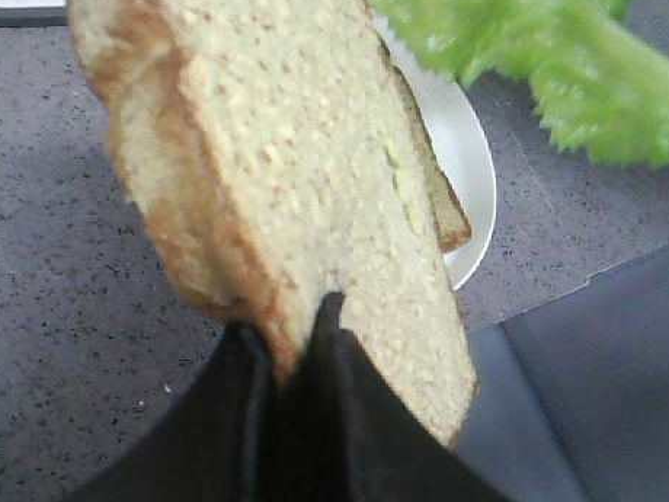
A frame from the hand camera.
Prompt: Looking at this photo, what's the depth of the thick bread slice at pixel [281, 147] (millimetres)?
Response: 127 millimetres.

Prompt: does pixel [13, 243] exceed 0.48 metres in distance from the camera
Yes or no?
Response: No.

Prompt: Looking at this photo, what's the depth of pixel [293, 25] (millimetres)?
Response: 142 millimetres.

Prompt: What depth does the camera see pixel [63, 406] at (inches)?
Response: 10 inches.

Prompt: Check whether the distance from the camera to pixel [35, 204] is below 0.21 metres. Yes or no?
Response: No.

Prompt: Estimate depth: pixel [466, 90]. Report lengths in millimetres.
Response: 441 millimetres.

